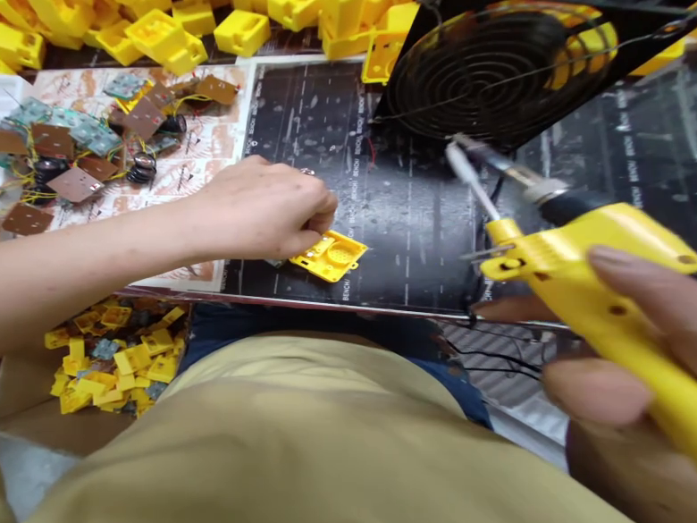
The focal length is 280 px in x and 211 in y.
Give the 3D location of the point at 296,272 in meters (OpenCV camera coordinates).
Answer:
(-0.044, 0.013, 0.239)

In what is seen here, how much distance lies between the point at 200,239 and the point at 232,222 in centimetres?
1.9

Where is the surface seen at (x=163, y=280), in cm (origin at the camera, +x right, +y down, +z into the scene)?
(-15.8, 2.3, 21.5)

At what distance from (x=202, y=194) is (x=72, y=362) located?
573mm

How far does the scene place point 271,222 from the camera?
0.461ft

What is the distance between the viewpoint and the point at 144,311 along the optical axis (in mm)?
457

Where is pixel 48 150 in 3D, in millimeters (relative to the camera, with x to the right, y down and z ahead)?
(-266, -136, 184)

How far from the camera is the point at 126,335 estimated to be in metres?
0.41

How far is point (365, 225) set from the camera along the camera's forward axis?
25.8cm

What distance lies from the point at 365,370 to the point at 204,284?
0.19m

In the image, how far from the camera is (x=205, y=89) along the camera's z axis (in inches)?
9.34

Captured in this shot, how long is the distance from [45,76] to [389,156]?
417mm

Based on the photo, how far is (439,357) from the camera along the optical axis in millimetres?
428

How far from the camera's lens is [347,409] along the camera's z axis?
189 millimetres

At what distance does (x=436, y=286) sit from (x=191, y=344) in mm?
340

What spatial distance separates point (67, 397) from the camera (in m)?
0.41

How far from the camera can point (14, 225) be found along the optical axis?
0.570ft
